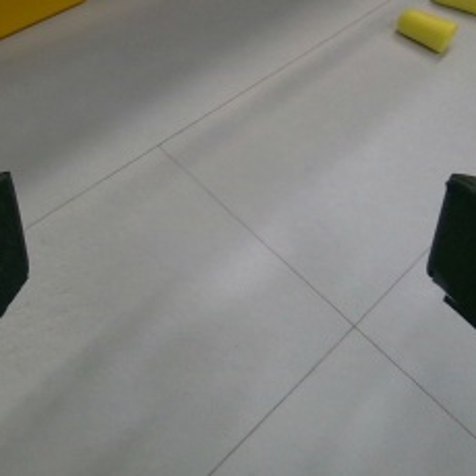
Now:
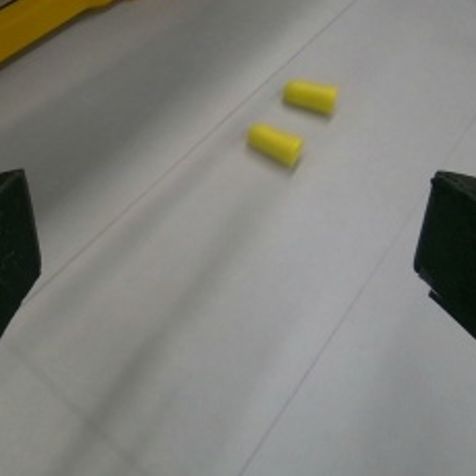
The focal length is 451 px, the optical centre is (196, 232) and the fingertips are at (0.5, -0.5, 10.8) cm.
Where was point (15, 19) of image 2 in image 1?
out of view
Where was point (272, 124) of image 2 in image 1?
[424, 11]
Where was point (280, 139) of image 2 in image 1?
[433, 23]
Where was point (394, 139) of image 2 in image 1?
out of view
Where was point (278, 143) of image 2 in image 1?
[430, 27]
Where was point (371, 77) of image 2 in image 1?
out of view
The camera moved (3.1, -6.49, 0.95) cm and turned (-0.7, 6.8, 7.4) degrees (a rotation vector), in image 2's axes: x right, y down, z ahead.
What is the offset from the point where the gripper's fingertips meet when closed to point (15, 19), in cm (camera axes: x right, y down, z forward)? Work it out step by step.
Same point in image 1: out of view, so can't triangulate
Depth ≈ 20.5 cm
Right of the camera = (x − centre x) × depth / focal length = (15 − 196) × 20.5 / 451 = -8.2 cm
Down from the camera = (y − centre y) × depth / focal length = (19 − 232) × 20.5 / 451 = -9.7 cm
Offset = (right, down, depth) − fingertips = (-8.2, -9.7, 20.5) − (0.5, -0.5, 10.8) = (-8.7, -9.2, 9.7) cm
If I closed now, would that point be between the fingertips? no
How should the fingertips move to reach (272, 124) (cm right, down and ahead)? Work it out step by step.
Same point in image 1: (424, 11)
Lens distortion: small
With the camera's turn undone = (424, 11) rotated by (0.7, -6.8, -7.4) degrees = (333, -8)
Parallax in y = -8 − 124 = -132 px
Pixels from centre = -8 − 232 = -240 px
Depth = (focal length × move down − pixels from centre × move ahead) / parallax = (451 × (-6.49) − (-240) × 0.95) / (-132) = (-2926.99 − (-228)) / (-132) = -2698.99 / (-132) = 20.4 cm
Right of the camera = (x − centre x) × depth / focal length = (272 − 196) × 20.4 / 451 = 3.4 cm
Down from the camera = (y − centre y) × depth / focal length = (124 − 232) × 20.4 / 451 = -4.9 cm
Offset = (right, down, depth) − fingertips = (3.4, -4.9, 20.4) − (0.5, -0.5, 10.8) = (2.9, -4.4, 9.6) cm
If I closed now, would that point be between the fingertips? no
